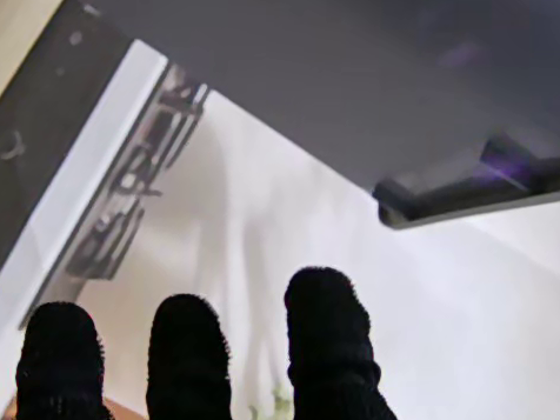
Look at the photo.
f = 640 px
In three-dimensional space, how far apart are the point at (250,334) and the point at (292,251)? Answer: roughly 7.1 centimeters
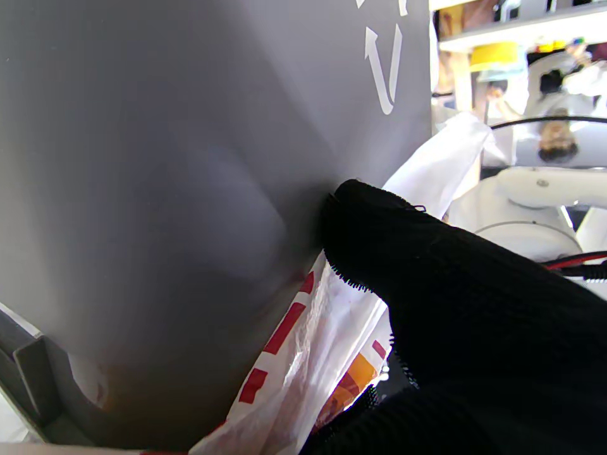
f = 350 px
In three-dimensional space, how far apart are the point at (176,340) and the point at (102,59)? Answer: roughly 6.6 centimeters
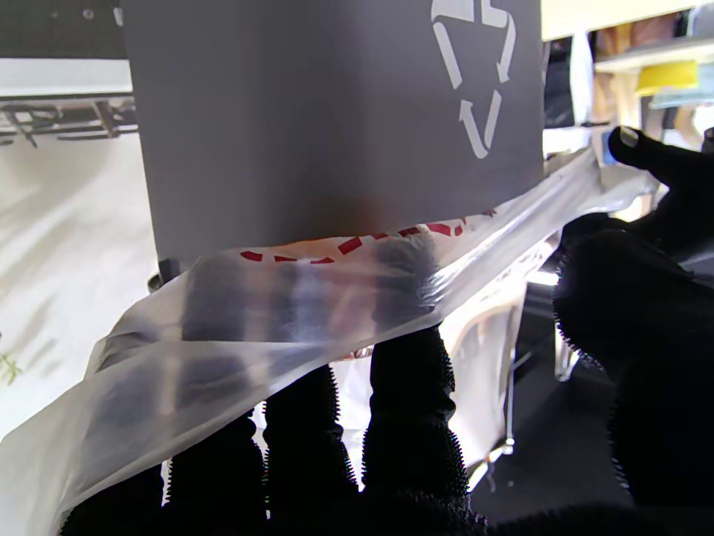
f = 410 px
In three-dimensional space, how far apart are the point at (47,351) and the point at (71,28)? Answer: roughly 31.3 centimeters
